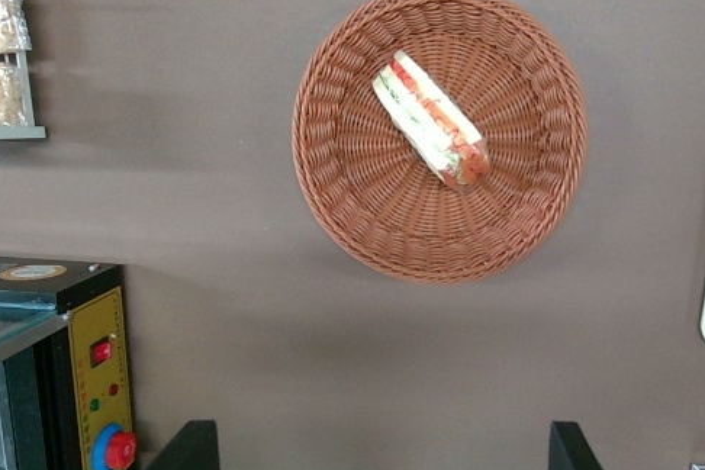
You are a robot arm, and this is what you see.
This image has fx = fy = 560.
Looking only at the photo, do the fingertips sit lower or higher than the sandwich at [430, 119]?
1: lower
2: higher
1
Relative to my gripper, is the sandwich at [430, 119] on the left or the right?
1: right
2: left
1
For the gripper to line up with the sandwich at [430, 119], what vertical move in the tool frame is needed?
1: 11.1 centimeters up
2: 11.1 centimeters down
1
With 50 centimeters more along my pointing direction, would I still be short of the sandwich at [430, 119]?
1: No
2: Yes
1
